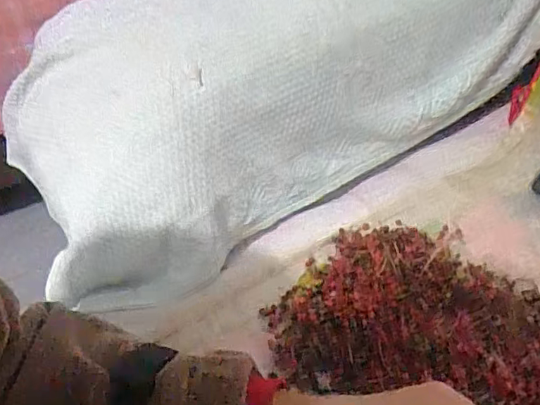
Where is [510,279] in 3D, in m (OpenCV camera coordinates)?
(0.209, 0.069, 0.483)

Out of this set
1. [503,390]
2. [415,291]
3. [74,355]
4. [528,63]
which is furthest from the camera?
[528,63]

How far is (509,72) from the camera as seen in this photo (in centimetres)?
63.3

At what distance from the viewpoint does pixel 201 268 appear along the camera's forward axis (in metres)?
0.485

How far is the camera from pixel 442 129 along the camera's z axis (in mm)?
639

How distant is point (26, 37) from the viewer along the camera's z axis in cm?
106.8

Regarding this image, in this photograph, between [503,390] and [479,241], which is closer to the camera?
[503,390]

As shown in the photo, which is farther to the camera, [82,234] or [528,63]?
[528,63]

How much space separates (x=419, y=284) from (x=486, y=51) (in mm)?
290

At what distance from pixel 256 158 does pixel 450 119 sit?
0.252 meters

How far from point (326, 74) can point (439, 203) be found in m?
0.179

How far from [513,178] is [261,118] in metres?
0.287

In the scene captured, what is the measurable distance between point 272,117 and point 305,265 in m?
0.137

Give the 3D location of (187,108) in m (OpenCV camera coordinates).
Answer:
(-0.067, -0.074, 0.447)

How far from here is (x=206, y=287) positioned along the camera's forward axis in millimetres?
491

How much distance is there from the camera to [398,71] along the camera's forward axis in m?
0.551

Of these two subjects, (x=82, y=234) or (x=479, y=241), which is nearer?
(x=82, y=234)

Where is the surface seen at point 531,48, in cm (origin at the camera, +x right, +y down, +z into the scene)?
(28.2, -16.4, 62.9)

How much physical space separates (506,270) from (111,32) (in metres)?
0.401

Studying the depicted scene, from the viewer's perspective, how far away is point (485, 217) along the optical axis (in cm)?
54.9

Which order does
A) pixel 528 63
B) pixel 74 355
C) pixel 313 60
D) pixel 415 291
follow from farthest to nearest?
pixel 528 63
pixel 313 60
pixel 415 291
pixel 74 355

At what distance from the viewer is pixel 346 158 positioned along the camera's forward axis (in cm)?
56.2

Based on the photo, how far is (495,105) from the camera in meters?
0.663
